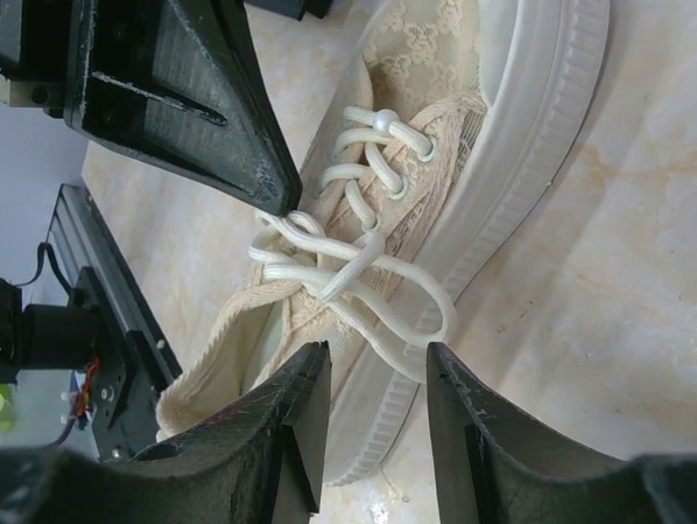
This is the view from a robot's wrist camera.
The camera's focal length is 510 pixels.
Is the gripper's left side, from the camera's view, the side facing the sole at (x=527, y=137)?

no

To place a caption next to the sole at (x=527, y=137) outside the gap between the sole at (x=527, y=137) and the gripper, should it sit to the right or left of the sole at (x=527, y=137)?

right

